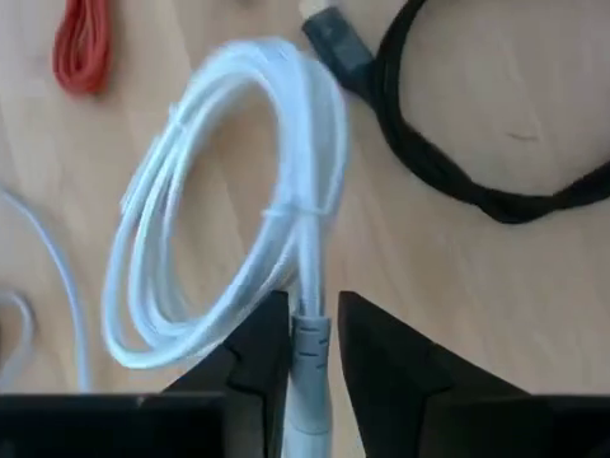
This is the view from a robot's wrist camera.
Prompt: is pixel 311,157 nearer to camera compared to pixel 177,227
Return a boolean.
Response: True

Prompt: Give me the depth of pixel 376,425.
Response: 7.8 cm.

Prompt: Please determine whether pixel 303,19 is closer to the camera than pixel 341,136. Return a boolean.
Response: False

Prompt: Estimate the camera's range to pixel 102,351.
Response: 23.2 cm.

